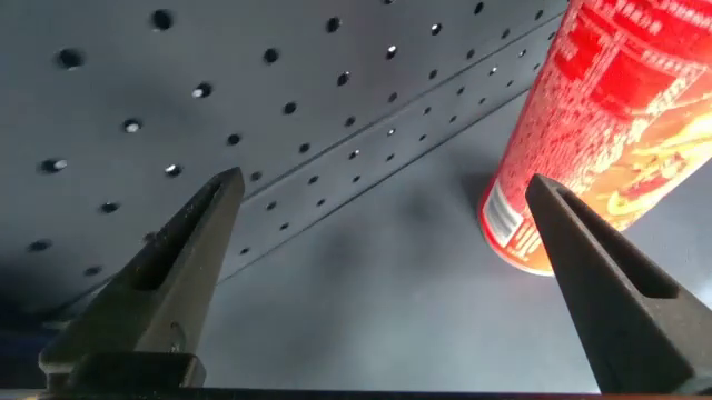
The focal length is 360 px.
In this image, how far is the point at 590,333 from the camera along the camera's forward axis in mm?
92

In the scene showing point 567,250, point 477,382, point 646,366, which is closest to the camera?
point 646,366

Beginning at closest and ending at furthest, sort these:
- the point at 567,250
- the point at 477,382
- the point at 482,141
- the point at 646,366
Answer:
the point at 646,366 < the point at 567,250 < the point at 477,382 < the point at 482,141

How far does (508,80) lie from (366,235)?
0.423ft

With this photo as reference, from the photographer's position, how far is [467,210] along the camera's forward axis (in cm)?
20.4

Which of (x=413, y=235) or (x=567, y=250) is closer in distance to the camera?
(x=567, y=250)

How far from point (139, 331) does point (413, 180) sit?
0.169 meters

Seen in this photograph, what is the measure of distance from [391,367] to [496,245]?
82mm

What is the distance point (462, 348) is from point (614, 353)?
92 mm

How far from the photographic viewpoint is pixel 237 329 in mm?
177

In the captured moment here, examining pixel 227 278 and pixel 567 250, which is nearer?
pixel 567 250

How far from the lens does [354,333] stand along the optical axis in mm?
175

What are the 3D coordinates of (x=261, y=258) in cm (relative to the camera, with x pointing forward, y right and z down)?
(19.5, -5.0, 2.9)

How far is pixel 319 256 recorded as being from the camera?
196 millimetres

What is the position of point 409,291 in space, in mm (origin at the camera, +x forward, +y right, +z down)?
(183, 27, 44)

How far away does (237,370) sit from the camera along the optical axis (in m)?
0.167

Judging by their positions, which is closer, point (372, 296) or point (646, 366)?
point (646, 366)

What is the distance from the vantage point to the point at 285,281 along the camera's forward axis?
188 millimetres

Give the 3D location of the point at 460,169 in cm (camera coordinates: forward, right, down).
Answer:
(21.8, 6.3, -2.1)

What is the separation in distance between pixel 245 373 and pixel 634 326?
15.1 cm

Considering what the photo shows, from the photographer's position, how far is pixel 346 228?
0.203 m

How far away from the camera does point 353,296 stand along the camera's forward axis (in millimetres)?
184
